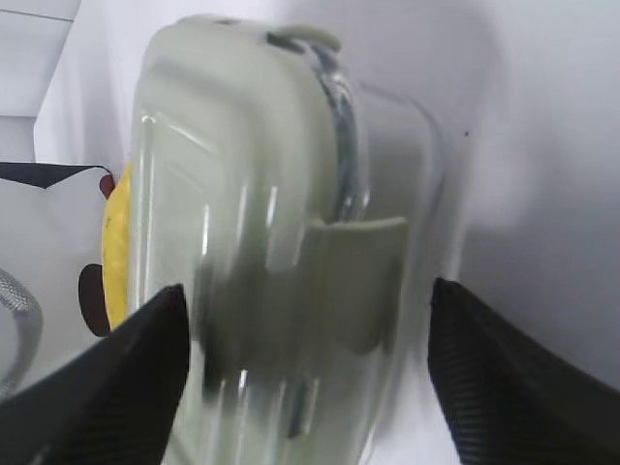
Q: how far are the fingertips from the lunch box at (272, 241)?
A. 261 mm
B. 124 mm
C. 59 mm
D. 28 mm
D. 28 mm

